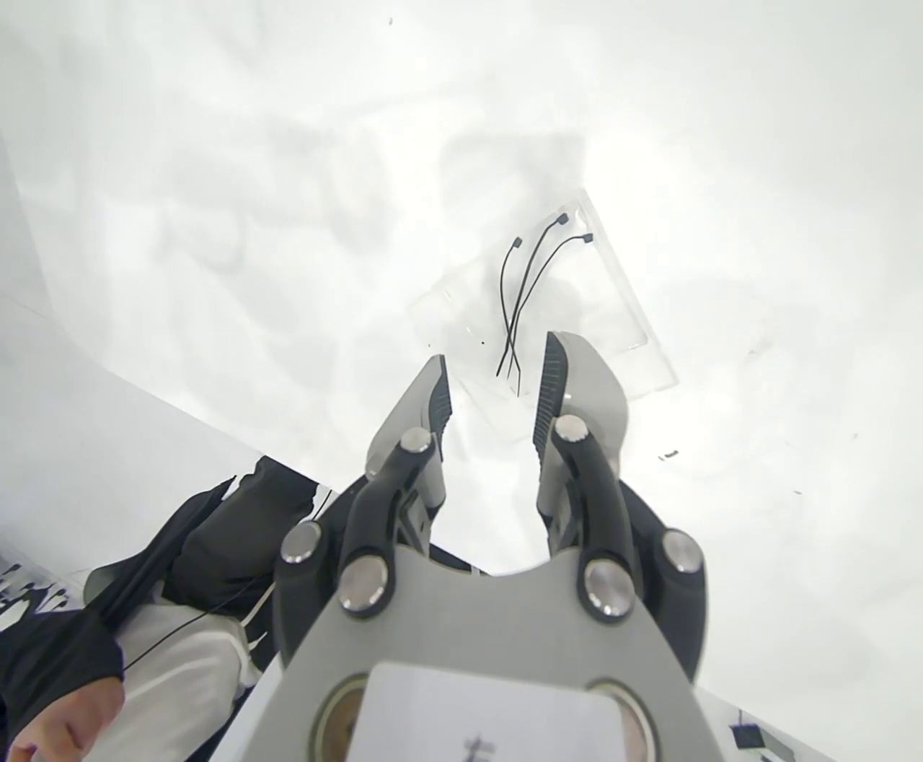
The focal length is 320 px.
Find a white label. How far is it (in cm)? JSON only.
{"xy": [418, 713], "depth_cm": 4.6}
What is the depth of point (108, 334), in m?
0.27
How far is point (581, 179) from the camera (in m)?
0.15
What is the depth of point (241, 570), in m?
0.65
